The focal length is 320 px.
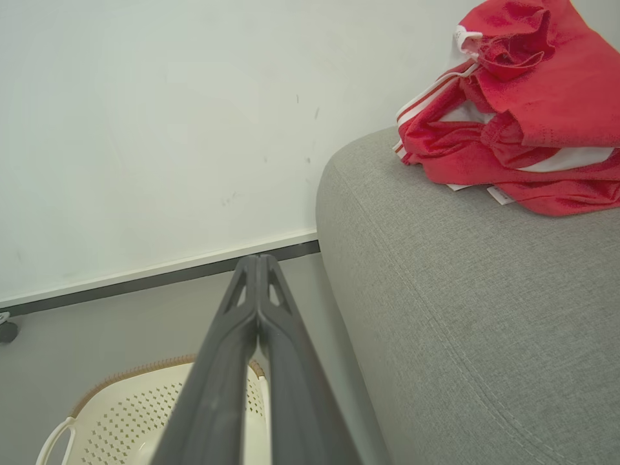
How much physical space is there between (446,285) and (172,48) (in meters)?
0.583

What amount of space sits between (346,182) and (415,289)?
0.694ft

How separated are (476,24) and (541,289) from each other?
21.9 centimetres

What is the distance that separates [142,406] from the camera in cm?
45.8

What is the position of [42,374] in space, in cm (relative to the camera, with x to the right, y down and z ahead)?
(-62.2, 32.9, 61.5)

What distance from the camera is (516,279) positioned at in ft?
0.796

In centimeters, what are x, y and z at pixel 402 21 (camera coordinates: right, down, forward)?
(16.1, -37.0, 58.4)

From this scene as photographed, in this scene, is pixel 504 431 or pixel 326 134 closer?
pixel 504 431

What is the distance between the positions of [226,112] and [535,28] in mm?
495

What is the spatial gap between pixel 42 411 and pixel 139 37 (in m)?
0.764

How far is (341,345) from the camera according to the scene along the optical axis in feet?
1.965

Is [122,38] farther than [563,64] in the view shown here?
Yes

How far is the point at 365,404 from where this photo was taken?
1.647 feet

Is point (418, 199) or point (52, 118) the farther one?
point (52, 118)

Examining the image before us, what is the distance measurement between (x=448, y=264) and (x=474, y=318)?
5.4cm

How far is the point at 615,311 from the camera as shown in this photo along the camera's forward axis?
0.672 feet

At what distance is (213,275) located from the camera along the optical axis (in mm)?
816

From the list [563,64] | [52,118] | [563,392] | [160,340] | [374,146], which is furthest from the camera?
[160,340]

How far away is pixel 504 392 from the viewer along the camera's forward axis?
0.200 m

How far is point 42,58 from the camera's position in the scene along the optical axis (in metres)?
0.508

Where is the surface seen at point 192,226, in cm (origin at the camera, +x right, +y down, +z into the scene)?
(-28.3, -1.6, 72.9)

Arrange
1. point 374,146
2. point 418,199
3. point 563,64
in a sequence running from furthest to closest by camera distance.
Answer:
point 374,146
point 418,199
point 563,64

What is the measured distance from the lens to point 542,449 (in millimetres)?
175
